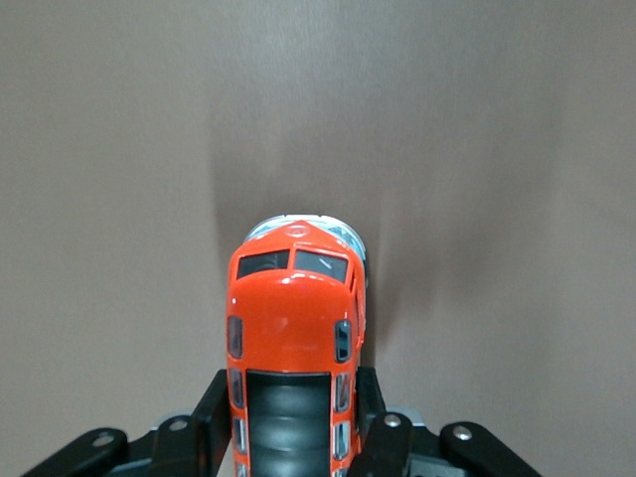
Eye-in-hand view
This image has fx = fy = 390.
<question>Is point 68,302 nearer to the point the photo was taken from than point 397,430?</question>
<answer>no</answer>
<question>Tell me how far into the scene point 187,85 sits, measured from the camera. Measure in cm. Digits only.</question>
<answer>15.6</answer>
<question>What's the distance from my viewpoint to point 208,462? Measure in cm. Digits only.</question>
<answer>12.0</answer>
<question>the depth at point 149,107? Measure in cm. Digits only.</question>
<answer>15.9</answer>
